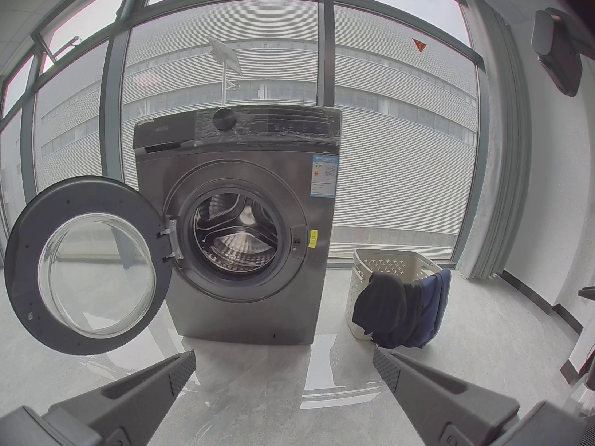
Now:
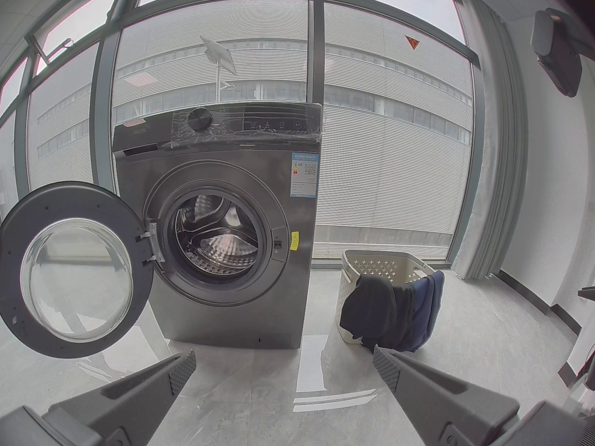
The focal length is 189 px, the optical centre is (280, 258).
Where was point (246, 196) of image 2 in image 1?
[268, 195]
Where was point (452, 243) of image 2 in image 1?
[456, 243]
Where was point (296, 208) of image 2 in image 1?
[315, 208]
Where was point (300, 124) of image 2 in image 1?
[322, 127]
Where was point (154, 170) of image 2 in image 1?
[176, 167]
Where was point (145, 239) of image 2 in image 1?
[165, 236]
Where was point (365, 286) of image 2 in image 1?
[377, 283]
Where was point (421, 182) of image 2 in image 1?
[426, 183]
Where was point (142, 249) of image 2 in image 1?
[162, 245]
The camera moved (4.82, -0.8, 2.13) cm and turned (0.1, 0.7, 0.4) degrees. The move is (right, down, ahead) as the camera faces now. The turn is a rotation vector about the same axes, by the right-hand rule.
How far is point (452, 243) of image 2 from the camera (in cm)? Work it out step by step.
Same point in image 1: (456, 243)
Lens distortion: too large to triangulate
Depth by eye ≈ 141.1 cm
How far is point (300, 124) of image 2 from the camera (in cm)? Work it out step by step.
Same point in image 1: (322, 127)
Lens distortion: too large to triangulate
Depth by eye ≈ 39.3 cm
